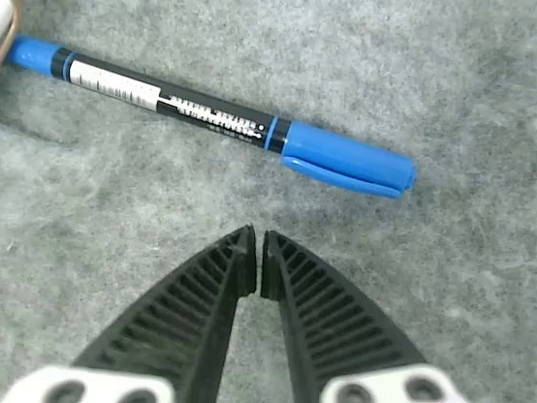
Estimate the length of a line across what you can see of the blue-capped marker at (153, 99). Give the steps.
Real size: about 12.5 cm
Edge pixels: (9, 52), (412, 185)
Size in pixels = sqrt((412 - 9)^2 + (185 - 52)^2) = 424 px
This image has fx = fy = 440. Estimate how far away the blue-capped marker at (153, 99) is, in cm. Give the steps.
Distance from the camera = focal length * real size / size in pixels = 440 * 12.5 / 424 = 13.0 cm
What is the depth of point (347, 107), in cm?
14.0
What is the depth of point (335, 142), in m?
0.125
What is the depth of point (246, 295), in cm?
12.5
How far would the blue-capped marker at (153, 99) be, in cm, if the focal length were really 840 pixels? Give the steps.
Distance from the camera = focal length * real size / size in pixels = 840 * 12.5 / 424 = 24.8 cm
